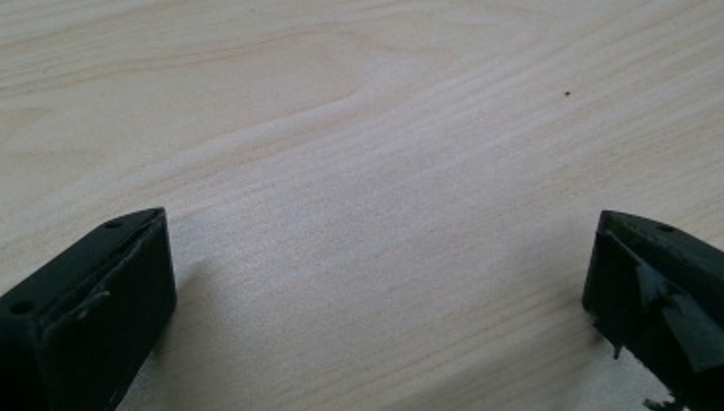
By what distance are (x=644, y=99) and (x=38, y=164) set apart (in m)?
0.17

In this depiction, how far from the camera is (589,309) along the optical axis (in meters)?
0.10

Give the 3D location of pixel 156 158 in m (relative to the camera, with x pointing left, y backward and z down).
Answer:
(0.055, -0.112, -0.013)

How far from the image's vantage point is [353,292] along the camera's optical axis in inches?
3.88

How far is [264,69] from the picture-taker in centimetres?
12.7

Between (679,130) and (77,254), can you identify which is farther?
(679,130)

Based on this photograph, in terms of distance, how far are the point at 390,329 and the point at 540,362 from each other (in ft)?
0.11

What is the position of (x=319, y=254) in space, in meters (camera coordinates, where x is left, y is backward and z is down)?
(0.010, -0.102, 0.012)

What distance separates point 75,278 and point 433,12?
12.6 cm

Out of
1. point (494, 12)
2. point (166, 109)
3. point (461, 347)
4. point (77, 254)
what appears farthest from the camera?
point (494, 12)

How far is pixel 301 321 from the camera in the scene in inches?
3.75

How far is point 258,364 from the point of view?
0.298 ft

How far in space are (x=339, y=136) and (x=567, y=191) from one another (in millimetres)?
61

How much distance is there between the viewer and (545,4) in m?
0.14

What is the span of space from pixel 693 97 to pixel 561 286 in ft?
0.25

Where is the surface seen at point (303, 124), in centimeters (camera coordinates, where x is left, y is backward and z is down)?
(1.6, -11.8, -2.2)

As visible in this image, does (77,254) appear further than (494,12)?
No

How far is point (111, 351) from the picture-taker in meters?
0.07

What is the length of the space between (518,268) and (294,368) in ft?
0.18

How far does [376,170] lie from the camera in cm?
11.3

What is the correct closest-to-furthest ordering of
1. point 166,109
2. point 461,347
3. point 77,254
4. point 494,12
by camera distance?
1. point 77,254
2. point 461,347
3. point 166,109
4. point 494,12

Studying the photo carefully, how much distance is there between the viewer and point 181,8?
5.38 inches
